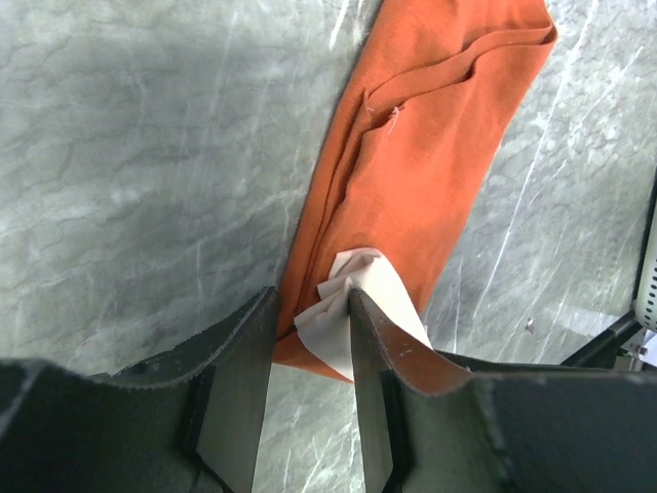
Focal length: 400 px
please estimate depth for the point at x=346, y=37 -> Maybe 5 inches.
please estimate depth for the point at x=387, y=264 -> Maybe 6 inches.
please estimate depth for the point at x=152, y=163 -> Maybe 5 inches.
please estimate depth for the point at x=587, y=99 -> Maybe 10 inches.
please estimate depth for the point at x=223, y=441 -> Maybe 3 inches.
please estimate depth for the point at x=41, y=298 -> Maybe 4 inches.
